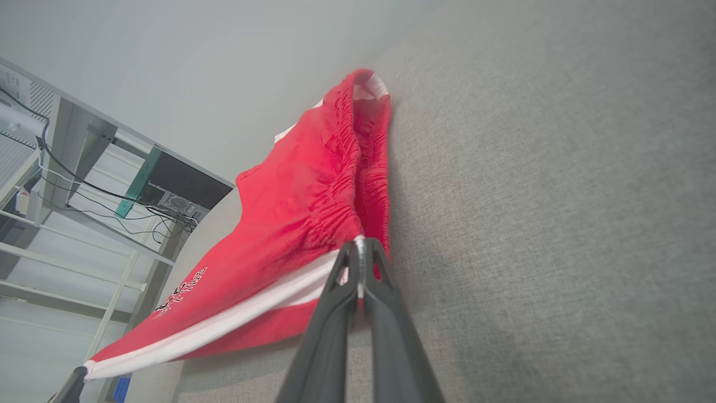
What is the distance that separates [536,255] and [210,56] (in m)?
0.663

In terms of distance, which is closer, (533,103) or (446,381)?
(446,381)

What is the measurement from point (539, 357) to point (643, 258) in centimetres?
5.3

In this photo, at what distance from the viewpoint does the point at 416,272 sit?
0.156 metres

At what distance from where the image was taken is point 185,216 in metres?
1.201

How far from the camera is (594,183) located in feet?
0.383

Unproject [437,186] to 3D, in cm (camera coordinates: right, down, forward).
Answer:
(5.1, -0.9, 17.4)

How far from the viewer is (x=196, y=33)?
0.521 metres

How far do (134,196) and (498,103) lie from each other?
1300mm

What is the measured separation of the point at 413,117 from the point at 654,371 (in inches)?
7.83

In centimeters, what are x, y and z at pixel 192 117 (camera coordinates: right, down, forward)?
(-40.8, -20.6, 67.6)

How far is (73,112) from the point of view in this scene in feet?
2.303

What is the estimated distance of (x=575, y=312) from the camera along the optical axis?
0.337 ft

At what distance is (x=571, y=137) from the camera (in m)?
0.132

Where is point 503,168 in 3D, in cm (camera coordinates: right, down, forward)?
(8.1, -1.7, 14.9)

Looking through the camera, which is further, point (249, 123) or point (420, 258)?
point (249, 123)

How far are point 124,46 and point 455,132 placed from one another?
680 mm

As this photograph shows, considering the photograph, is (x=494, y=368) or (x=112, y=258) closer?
(x=494, y=368)

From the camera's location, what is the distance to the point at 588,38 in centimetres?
15.3

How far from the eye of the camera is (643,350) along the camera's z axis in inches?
3.40

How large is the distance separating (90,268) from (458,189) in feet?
7.131

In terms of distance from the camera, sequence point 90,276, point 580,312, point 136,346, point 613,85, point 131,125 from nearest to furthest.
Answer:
1. point 580,312
2. point 613,85
3. point 136,346
4. point 131,125
5. point 90,276

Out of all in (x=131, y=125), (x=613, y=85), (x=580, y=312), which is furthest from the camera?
(x=131, y=125)
